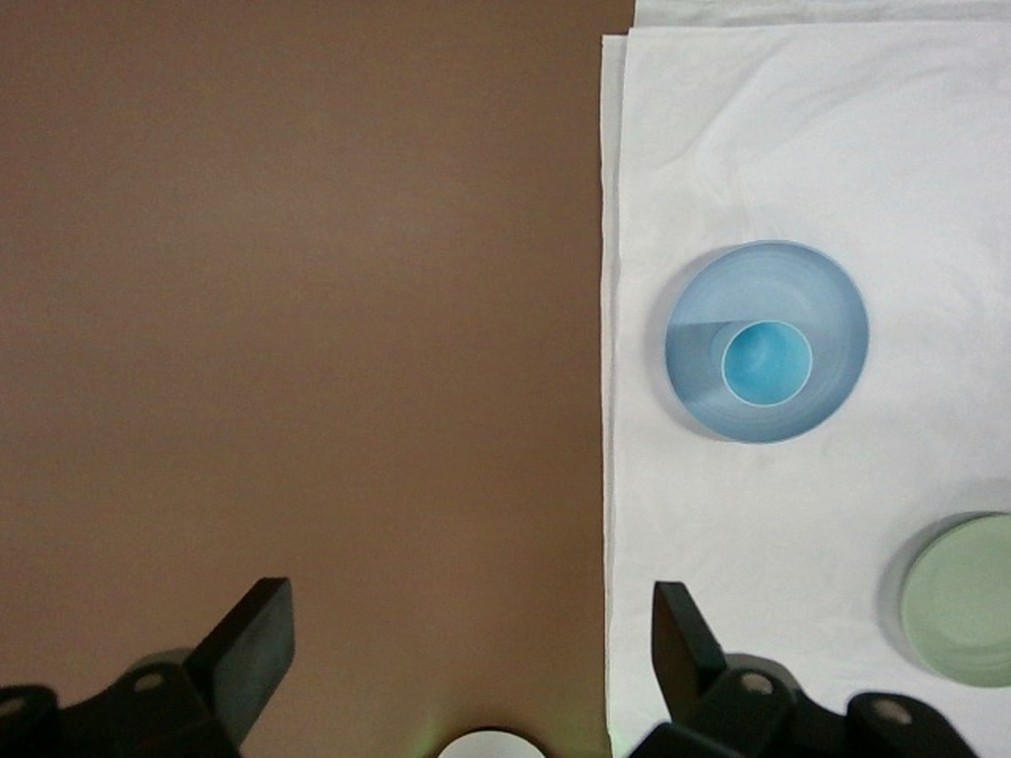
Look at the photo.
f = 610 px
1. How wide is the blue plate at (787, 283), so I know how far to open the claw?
19.3 cm
